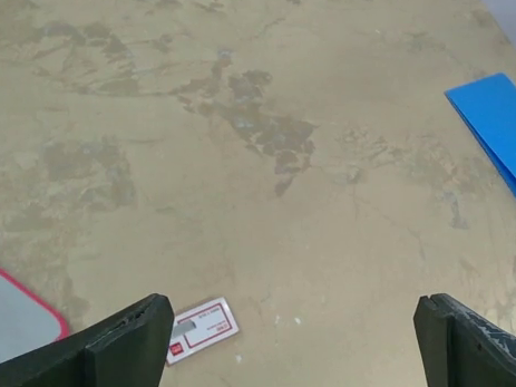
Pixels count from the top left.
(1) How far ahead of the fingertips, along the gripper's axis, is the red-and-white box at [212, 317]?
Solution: 6.2 in
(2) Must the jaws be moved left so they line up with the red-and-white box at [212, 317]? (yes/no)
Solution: yes
